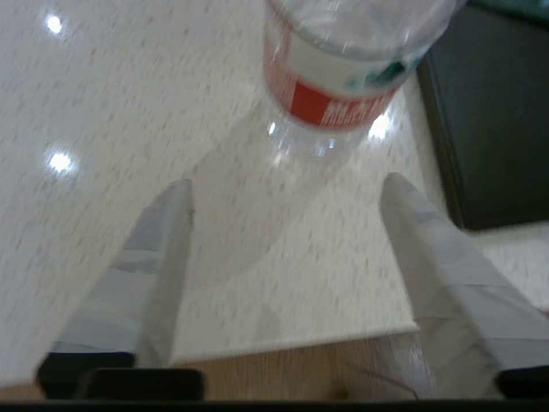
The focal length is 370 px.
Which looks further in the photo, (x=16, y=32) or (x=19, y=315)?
(x=16, y=32)

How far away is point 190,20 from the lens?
0.862 ft

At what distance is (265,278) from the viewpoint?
0.738 ft

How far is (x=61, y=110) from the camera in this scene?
24.4 centimetres

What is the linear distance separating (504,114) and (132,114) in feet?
0.804

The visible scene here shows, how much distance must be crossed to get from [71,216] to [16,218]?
0.035 meters

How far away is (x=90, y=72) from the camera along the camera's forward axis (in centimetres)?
25.1

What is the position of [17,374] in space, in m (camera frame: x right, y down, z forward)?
(-0.149, 0.098, 0.206)

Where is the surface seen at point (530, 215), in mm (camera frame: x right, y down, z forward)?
(157, 6, 237)

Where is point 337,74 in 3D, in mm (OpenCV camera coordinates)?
(22, -46, 134)

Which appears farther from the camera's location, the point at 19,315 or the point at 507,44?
the point at 507,44

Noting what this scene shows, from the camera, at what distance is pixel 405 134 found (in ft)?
0.814

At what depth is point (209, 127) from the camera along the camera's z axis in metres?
0.246

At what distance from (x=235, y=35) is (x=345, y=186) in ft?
0.428

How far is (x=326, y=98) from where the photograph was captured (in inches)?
5.86

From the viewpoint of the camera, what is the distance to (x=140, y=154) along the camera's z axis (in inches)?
9.42

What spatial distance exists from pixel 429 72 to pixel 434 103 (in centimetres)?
2.3

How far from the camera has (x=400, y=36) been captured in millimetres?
121

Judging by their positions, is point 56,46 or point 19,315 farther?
point 56,46

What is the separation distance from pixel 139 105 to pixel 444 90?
0.667 ft

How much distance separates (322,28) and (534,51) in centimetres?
22.3
